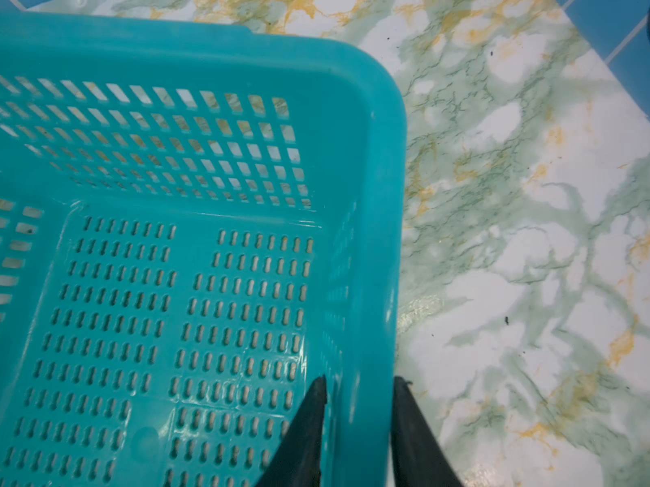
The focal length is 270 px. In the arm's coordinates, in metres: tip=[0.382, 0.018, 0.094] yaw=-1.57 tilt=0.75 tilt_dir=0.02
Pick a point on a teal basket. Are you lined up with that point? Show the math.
Teal basket: at (176, 166)
Where the gripper would land if lowered straight down: (353, 390)
Error right in the image ≈ -0.106 m
Error up in the image ≈ 0.104 m
Image right, in the arm's axes = (cos(yaw), sin(yaw)) = (cos(-1.57), sin(-1.57)) = (0.001, -1.000)
Image up, in the arm's axes = (-sin(yaw), cos(yaw)) = (1.000, 0.001)
Move = error right × image right + error up × image up = -0.106 × (0.001, -1.000) + 0.104 × (1.000, 0.001) = (0.104, 0.106) m
New position = tip + move = (0.382, 0.018) + (0.104, 0.106) = (0.486, 0.124) m
Distance to move = √(0.104² + 0.106²) = 0.148 m
Lined up (within 0.02 m)? 0.148 ≥ 0.02, so no
